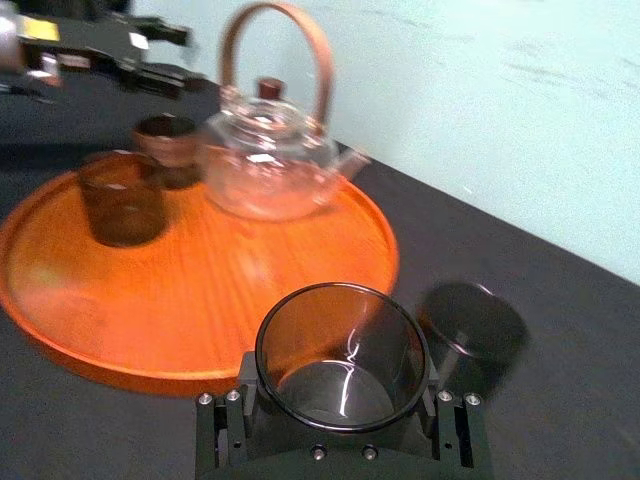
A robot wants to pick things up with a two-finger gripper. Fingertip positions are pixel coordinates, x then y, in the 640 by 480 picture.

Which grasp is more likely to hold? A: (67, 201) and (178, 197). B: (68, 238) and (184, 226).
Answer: A

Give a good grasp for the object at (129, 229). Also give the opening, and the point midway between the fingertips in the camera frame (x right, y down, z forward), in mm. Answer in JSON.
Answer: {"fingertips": [[68, 204], [176, 193]], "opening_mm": 86, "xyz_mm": [-171, -41, 340]}

